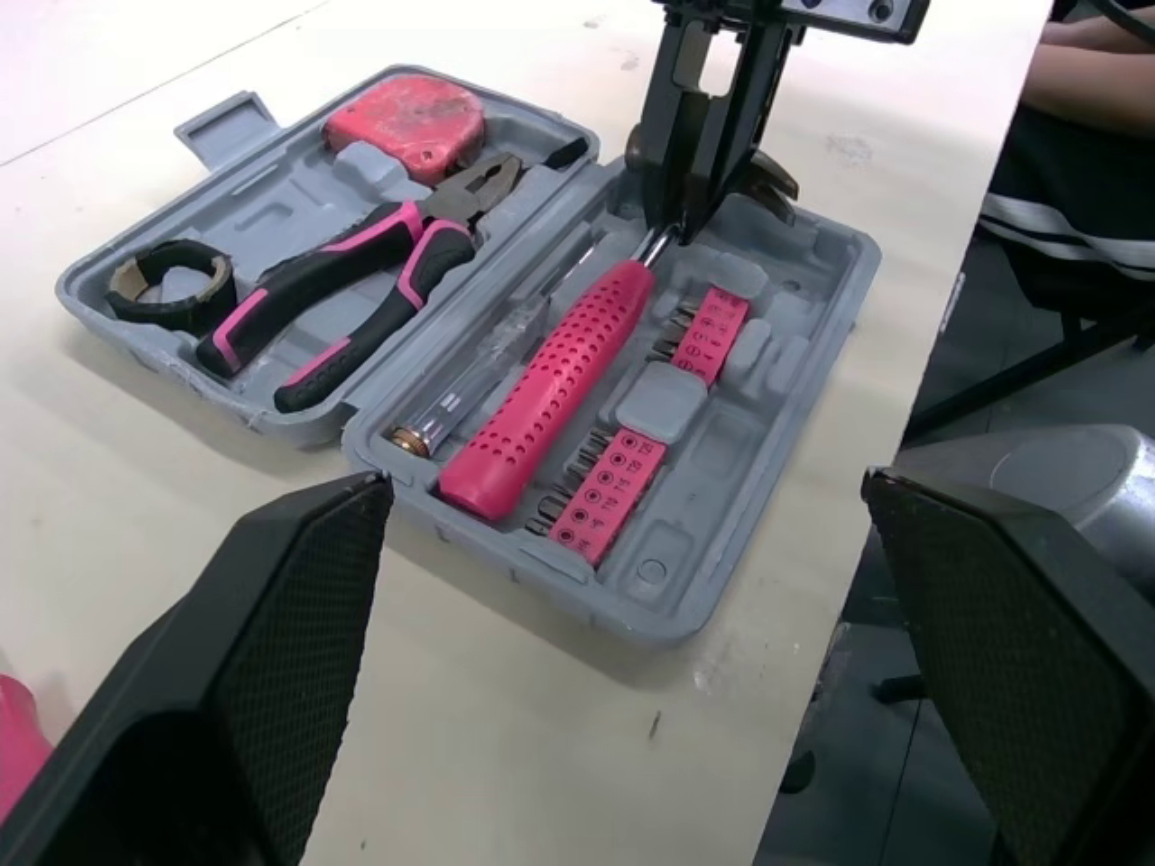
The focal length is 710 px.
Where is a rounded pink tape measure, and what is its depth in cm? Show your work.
Pixel: (406, 123)
Opposite edges: (354, 101), (477, 148)
Span in the image = √((477 − 354)² + (148 − 101)²) = 132 px
True span ≈ 5.8 cm
Depth = focal length × true span / span in the image = 710 × 5.8 / 132 = 31.2 cm
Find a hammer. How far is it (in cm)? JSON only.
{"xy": [773, 183], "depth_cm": 27.2}
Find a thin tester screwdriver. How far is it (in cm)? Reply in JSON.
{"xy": [509, 336], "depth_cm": 24.6}
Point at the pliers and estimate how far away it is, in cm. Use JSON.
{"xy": [363, 271], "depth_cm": 26.7}
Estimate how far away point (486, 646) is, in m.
0.195
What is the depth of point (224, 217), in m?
0.283
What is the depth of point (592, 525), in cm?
20.6
